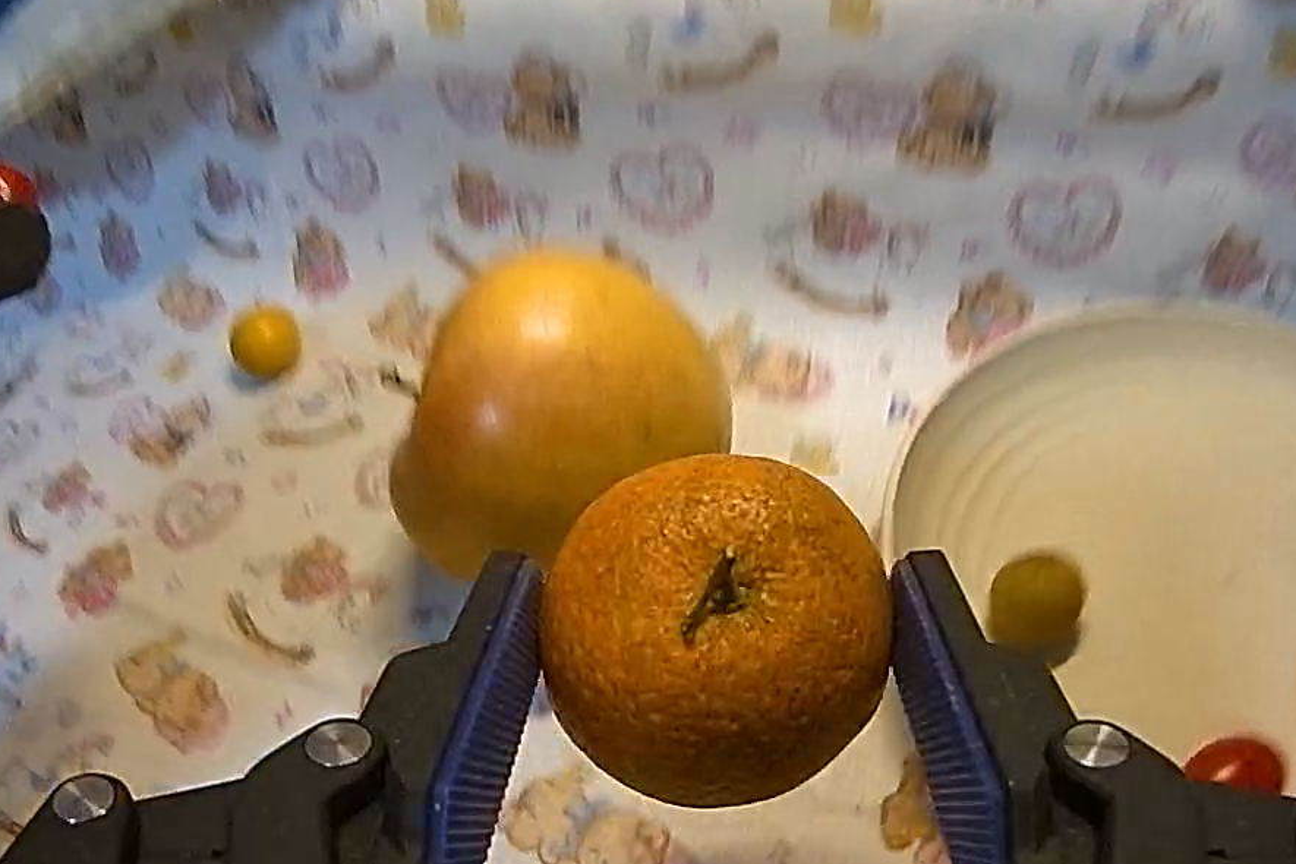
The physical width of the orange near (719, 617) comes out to 4.4 centimeters.
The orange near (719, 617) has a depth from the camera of 10.3 centimeters.
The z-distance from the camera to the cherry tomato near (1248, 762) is 15.1 centimeters.
